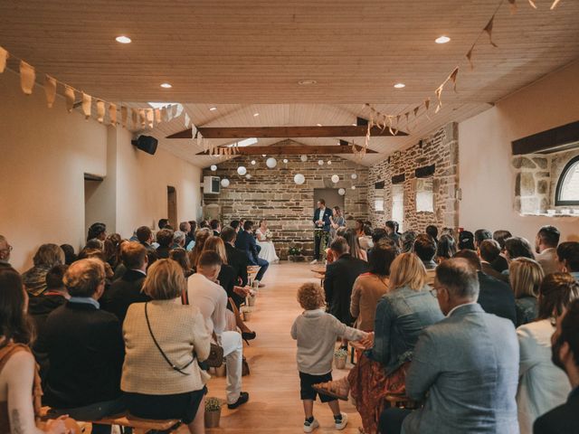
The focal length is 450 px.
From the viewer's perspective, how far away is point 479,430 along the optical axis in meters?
1.68

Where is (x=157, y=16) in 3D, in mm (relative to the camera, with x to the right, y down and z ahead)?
(-1007, -1533, 3438)

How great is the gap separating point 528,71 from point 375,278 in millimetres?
3248

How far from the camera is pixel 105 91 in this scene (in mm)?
5527

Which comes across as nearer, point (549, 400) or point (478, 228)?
point (549, 400)

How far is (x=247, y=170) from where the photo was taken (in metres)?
15.8

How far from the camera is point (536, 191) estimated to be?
230 inches

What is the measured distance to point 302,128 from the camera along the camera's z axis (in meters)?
10.2

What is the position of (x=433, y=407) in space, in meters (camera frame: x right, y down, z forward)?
(0.56, 0.74, 1.74)

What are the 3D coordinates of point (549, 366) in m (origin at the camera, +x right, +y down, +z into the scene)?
(1.08, 0.62, 1.86)

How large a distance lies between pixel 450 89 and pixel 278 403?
4.28 meters

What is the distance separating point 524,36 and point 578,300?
348 centimetres

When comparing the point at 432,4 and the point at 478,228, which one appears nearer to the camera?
the point at 432,4

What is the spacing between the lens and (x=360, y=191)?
52.3 feet

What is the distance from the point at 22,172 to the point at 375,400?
458 cm

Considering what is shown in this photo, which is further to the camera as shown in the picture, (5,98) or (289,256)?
(289,256)

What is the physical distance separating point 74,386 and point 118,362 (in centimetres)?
23

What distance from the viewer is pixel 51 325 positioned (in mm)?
2199

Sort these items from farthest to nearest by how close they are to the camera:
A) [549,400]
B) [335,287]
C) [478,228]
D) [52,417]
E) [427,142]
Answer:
[427,142] > [478,228] > [335,287] > [52,417] > [549,400]

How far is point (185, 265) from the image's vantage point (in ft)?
12.9

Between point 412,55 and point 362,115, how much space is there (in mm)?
5387

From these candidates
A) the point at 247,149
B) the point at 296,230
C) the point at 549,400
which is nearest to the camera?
the point at 549,400

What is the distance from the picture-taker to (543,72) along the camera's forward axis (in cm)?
491
